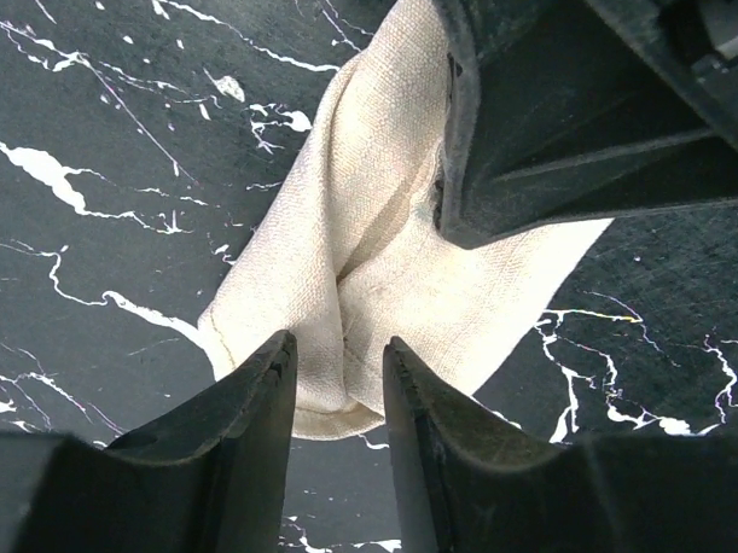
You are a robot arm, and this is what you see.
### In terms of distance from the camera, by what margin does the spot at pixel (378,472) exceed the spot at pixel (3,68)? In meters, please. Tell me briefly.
0.090 meters more distance.

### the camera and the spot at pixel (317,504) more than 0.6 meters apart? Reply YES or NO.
NO

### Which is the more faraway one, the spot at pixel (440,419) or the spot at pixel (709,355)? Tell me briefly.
The spot at pixel (709,355), it's more distant.

